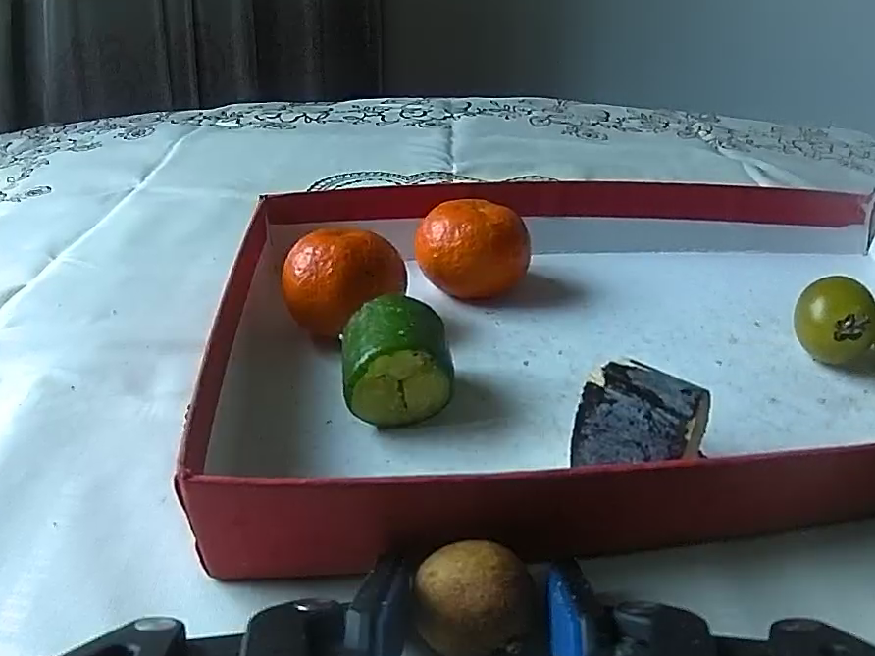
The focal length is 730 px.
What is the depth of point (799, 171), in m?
0.497
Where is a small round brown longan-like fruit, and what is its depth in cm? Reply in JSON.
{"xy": [474, 598], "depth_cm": 14.3}
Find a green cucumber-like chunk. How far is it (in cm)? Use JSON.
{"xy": [397, 376], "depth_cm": 20.6}
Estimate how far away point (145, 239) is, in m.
0.340
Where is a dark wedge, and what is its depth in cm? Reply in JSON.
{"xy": [641, 425], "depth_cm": 17.8}
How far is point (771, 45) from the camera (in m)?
1.018
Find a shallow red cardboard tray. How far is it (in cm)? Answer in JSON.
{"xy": [601, 508], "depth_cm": 16.6}
